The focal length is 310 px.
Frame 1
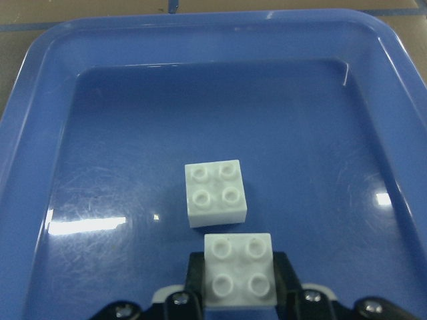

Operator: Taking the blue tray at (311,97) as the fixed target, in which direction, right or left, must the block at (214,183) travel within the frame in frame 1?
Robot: right
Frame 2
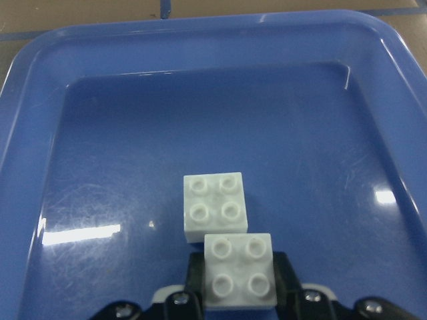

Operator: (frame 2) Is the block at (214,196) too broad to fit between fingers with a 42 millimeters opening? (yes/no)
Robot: no
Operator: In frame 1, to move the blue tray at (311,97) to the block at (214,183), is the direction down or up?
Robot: down
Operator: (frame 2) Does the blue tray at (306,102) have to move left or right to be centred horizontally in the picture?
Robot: left
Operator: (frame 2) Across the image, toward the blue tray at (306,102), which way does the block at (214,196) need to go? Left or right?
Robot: right
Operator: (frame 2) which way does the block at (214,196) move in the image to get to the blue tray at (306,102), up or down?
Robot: up
